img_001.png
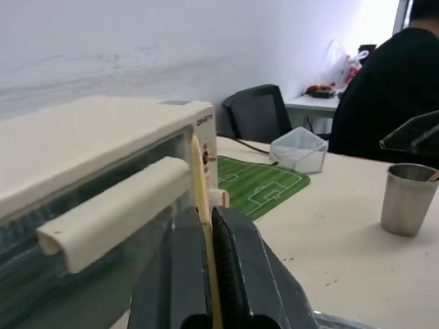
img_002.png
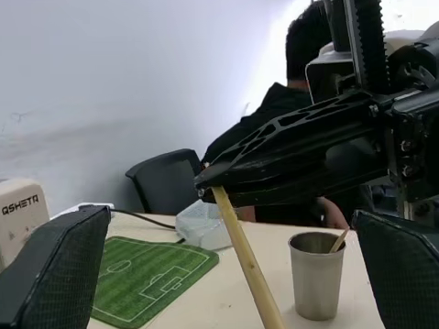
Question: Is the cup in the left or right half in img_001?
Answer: Right

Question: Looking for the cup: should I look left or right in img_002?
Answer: Right

